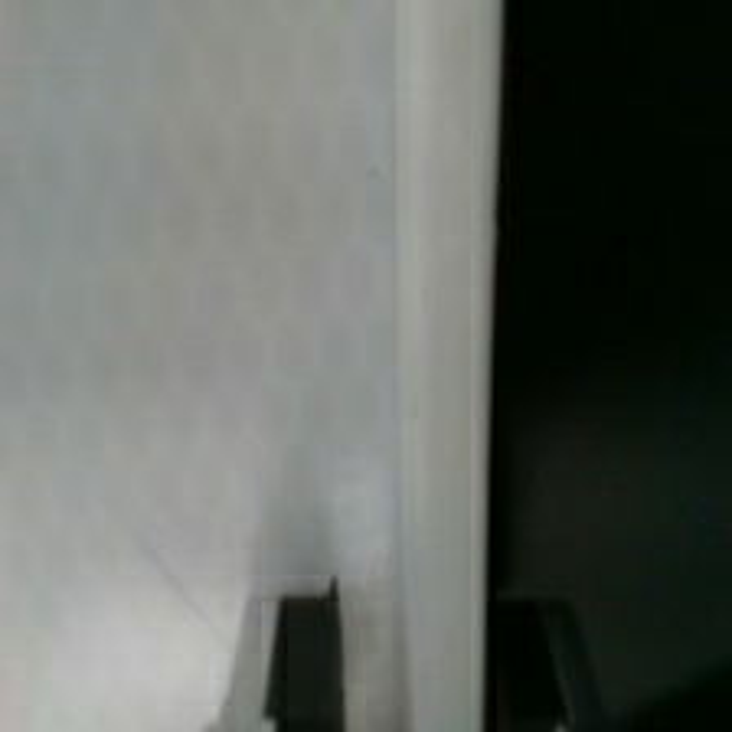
Q1. How far is point (557, 387) from where the picture was taken (millimeters)? Number only.
A1. 74

Q2. How far does point (615, 361) sit from point (635, 442) (millimeters)? Number only.
A2. 8

Q3. Guess how far point (635, 442) is from the lens. Measure in millimeters. Number only.
A3. 76

Q4. From the camera, how far is point (586, 452) (millimeters)? Number only.
A4. 76

Q5. Kindly provide the distance between point (563, 534) and point (566, 370). Measure in millimeters. Number only.
A5. 15

Q6. How far are point (557, 387) and point (586, 452) from each other (millimeters)? Number only.
A6. 8

Q7. How far from the camera would you say point (563, 534) is (millimeters)? Number only.
A7. 79

